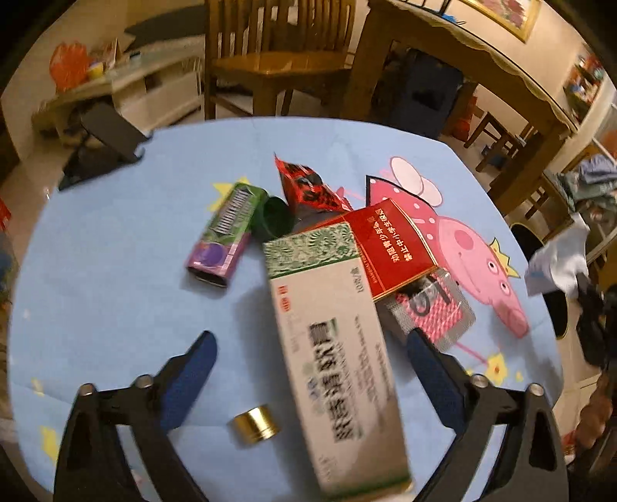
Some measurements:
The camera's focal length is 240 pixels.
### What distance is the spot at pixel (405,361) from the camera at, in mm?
140 mm from the camera.

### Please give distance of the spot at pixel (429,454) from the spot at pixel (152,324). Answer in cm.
Roughly 20.2 cm.

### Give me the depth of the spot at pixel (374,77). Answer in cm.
55.5 cm or so.

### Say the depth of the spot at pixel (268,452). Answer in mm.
Its depth is about 102 mm.

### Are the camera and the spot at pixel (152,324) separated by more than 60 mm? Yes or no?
Yes

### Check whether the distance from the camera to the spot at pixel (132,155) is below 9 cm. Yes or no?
No

